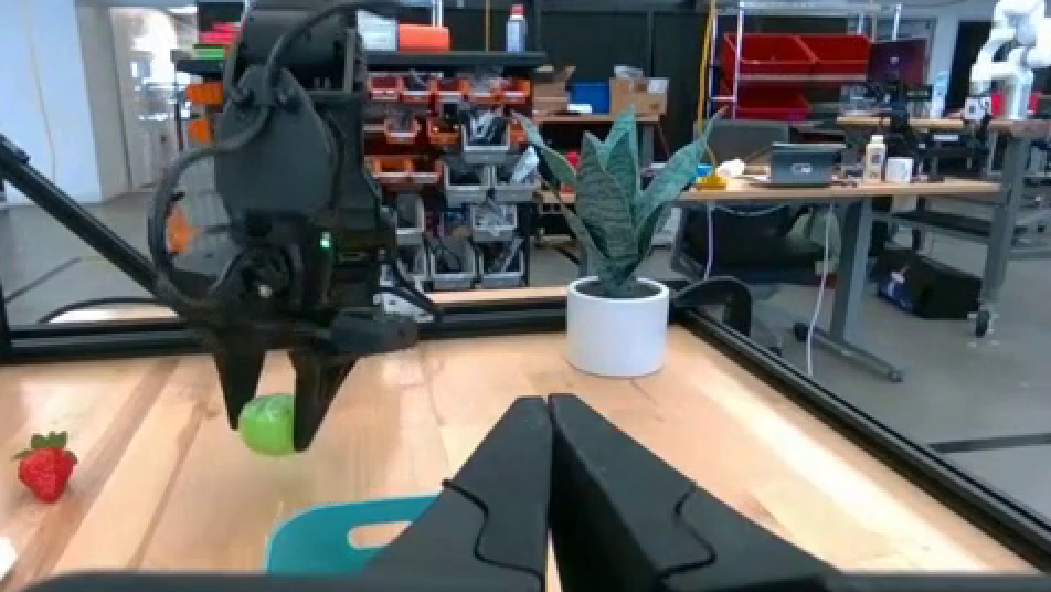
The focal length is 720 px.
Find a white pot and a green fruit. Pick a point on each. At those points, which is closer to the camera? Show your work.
White pot: pixel (614, 323), depth ~ 64.9 cm
Green fruit: pixel (266, 416), depth ~ 48.6 cm
Depths: 48.6 < 64.9
Closer to the camera: green fruit
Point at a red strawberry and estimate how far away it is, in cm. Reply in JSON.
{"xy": [45, 462], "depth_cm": 46.6}
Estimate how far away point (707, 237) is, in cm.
303.8
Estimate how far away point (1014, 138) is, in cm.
308.0
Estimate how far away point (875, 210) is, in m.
3.096
